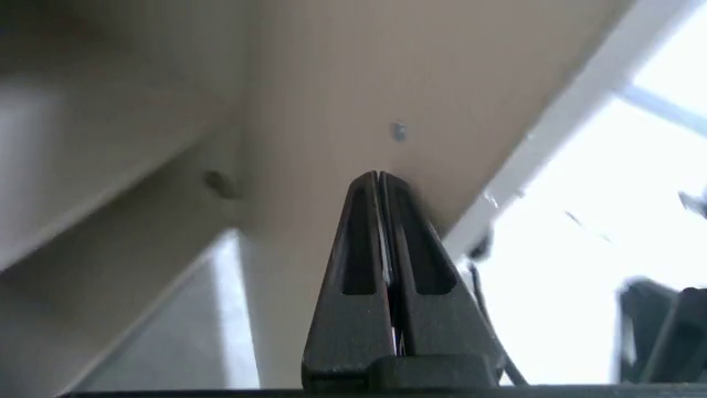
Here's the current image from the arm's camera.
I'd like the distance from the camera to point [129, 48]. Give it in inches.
18.5 in
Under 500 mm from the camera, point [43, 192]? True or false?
true
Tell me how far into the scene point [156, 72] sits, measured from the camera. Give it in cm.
47.4 cm
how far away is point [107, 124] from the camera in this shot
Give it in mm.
399 mm
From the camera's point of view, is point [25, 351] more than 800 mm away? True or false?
false
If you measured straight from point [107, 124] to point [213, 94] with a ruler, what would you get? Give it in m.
0.129 m
